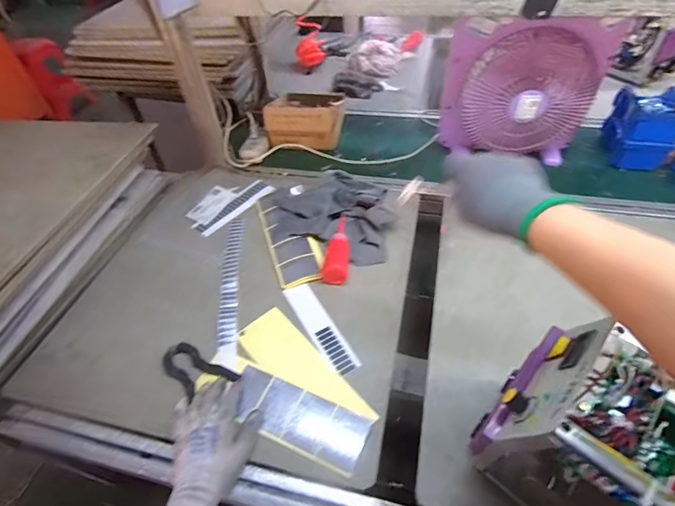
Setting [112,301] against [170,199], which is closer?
[112,301]

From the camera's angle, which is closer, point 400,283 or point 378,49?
point 400,283

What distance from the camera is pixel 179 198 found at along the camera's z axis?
878 mm

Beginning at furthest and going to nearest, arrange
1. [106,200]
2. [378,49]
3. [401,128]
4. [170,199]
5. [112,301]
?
[378,49]
[401,128]
[170,199]
[106,200]
[112,301]

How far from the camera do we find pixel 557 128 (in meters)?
0.824

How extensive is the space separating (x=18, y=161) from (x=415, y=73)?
111.7 centimetres

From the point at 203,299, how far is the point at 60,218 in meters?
0.272

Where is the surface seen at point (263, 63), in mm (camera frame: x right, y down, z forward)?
(-208, -535, 1073)

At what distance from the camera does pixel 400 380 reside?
811 mm

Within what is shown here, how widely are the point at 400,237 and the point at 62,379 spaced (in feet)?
2.108

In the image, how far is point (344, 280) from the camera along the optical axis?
69.4 centimetres

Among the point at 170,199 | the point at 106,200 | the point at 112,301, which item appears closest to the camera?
the point at 112,301

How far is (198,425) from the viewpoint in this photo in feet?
1.671

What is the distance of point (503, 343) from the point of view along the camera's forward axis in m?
0.597

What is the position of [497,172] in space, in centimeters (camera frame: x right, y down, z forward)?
(15.0, -7.5, 35.6)

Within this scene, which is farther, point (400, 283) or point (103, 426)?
point (400, 283)

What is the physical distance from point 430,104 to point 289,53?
2.421 feet

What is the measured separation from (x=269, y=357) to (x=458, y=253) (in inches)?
15.53

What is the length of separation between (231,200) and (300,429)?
53.0 centimetres

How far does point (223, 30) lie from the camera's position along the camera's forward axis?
1090mm

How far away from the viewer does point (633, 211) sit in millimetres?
797

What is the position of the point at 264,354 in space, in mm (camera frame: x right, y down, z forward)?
(-119, 166, 619)

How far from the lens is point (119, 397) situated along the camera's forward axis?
1.954ft
